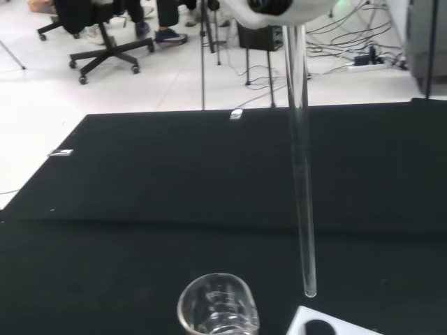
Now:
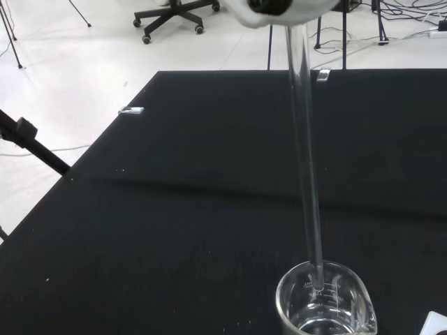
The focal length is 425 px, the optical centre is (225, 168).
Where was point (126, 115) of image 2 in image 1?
[55, 158]
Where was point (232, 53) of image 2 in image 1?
[168, 91]
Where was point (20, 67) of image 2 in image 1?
out of view
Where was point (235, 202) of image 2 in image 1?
[156, 232]
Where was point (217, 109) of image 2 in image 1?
[142, 148]
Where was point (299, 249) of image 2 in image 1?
[211, 269]
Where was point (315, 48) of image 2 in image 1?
[246, 85]
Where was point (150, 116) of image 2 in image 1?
[79, 157]
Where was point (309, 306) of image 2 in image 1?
[212, 316]
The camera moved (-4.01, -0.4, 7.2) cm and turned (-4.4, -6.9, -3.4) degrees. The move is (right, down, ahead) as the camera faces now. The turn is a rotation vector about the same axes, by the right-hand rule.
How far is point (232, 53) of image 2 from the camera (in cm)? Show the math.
Match in image 1: (168, 91)
Lens distortion: small
Without the rotation = (168, 91) rotated by (4.4, 6.9, 3.4) degrees = (225, 56)
Shift in x = 225 − 232 = -7 px, too small to triangulate
Estimated depth ≈ 260.0 cm
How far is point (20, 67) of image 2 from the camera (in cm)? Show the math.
Match in image 1: out of view, so can't triangulate
Estimated depth ≈ 300.5 cm
